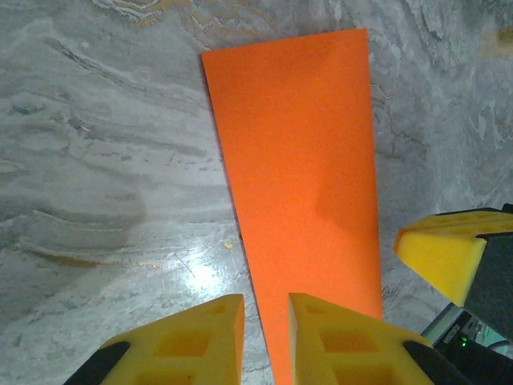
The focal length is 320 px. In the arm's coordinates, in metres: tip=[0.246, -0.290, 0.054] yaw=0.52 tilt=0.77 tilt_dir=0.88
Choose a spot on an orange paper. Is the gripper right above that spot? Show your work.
Orange paper: pixel (291, 98)
Where the gripper would land: (195, 268)
Offset right in the picture ≈ 0.048 m
Offset up in the picture ≈ 0.066 m
Picture right, in the arm's axes = (cos(yaw), sin(yaw)) = (cos(0.52), sin(0.52)) = (0.868, 0.497)
Picture up, in the arm's axes = (-sin(yaw), cos(yaw)) = (-0.497, 0.868)
Move = offset right × picture right + offset up × picture up = 0.048 × (0.868, 0.497) + 0.066 × (-0.497, 0.868) = (0.009, 0.081) m
New position = tip + move = (0.246, -0.290) + (0.009, 0.081) = (0.255, -0.209) m
Length of the move = √(0.009² + 0.081²) = 0.081 m
Lined up (within 0.02 m)? 0.081 ≥ 0.02, so no
